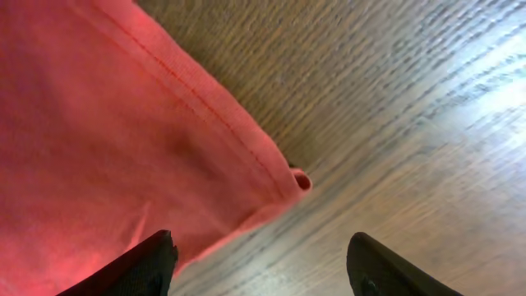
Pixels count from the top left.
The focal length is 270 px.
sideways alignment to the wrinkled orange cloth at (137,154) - 5.2cm to the left.
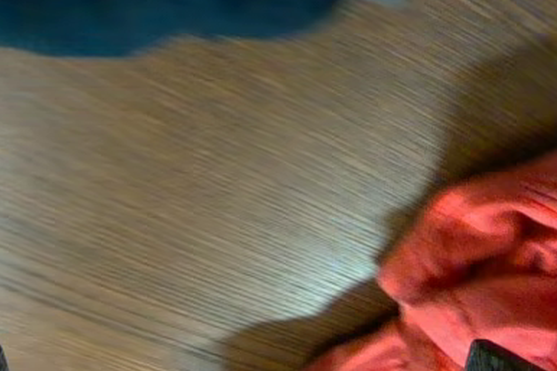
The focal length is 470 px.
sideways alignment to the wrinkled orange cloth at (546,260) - 9.7cm to the right.
